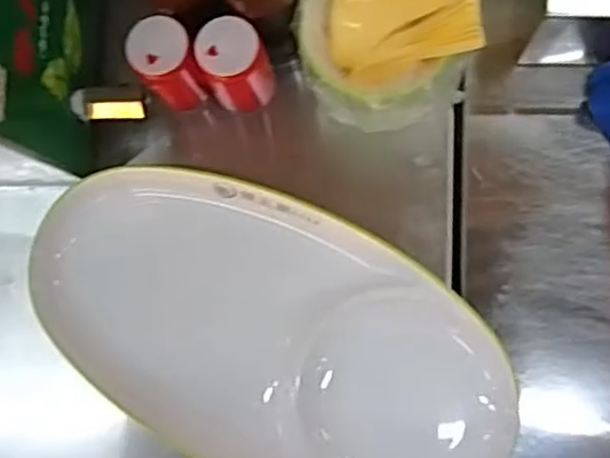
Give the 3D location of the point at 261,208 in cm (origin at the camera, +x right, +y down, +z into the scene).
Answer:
(-3.4, -1.6, 55.3)

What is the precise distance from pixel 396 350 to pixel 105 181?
0.25 meters

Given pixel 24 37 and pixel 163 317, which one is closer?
pixel 24 37

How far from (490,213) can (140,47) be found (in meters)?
0.29

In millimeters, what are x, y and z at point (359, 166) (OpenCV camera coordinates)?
(43, -51, 587)

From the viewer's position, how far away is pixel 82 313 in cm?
55.1

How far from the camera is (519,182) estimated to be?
566 millimetres

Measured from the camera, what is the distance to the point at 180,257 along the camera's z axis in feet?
1.81

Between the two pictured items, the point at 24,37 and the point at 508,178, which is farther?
the point at 508,178

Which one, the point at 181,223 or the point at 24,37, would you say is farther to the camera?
the point at 181,223

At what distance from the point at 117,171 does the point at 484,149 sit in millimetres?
282

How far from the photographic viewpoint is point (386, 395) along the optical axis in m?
0.53

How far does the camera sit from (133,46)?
1.652ft

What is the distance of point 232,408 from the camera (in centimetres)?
54.1

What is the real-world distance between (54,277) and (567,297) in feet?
1.26

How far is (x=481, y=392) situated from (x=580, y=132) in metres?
0.21

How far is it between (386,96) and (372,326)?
0.16m

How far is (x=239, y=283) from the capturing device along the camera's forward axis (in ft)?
1.80

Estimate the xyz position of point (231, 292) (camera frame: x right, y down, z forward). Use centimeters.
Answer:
(-5.5, 4.7, 54.9)

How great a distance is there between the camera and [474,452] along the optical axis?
51.7cm

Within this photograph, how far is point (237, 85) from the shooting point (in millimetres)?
541
